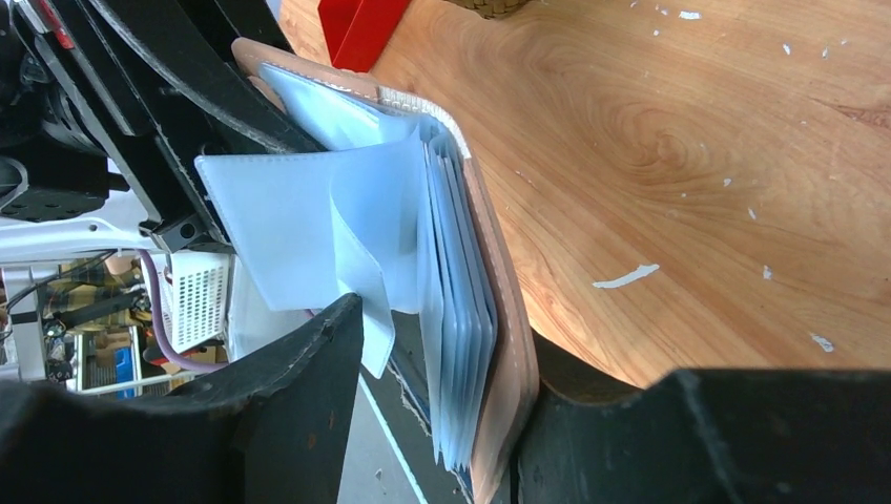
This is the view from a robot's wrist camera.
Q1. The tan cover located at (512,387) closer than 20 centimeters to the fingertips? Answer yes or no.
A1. Yes.

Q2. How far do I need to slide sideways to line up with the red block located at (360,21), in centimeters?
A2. Left by 5.3 centimeters.

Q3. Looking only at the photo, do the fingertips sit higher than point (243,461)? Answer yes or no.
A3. Yes.

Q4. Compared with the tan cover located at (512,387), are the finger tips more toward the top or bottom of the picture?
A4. Top.

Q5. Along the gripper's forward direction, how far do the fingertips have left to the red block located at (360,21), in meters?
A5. ~0.253 meters.

